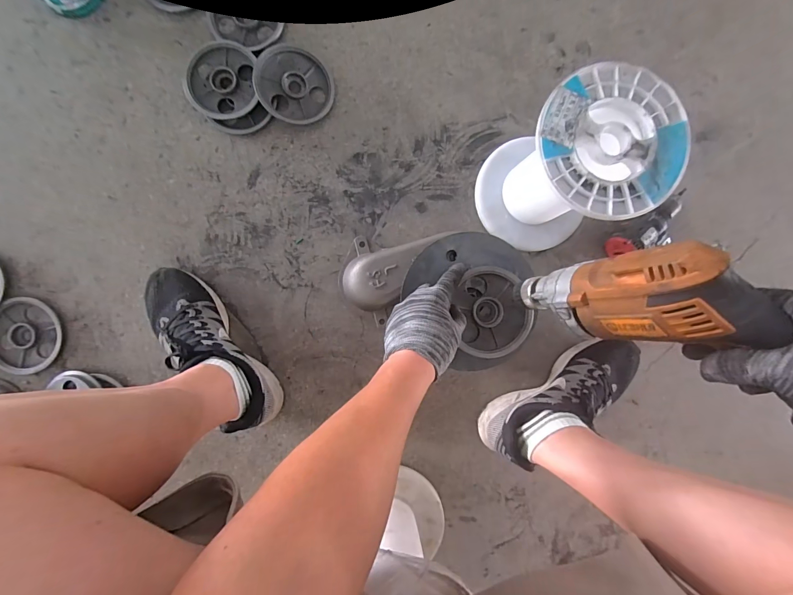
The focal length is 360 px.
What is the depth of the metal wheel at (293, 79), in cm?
58.4
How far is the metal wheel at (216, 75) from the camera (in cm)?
58.0
